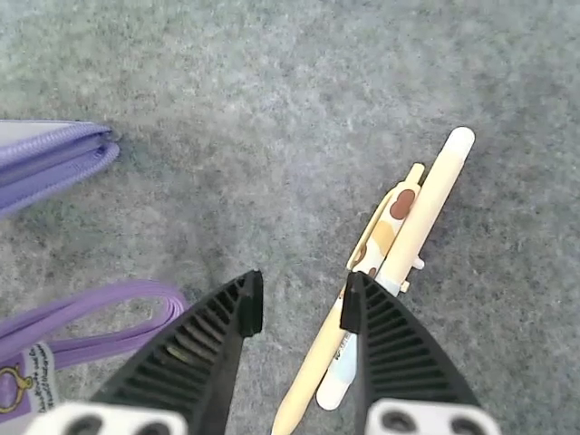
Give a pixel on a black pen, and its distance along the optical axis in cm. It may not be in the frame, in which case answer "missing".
missing
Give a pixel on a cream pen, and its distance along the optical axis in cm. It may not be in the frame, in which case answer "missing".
412,246, 18.0 centimeters
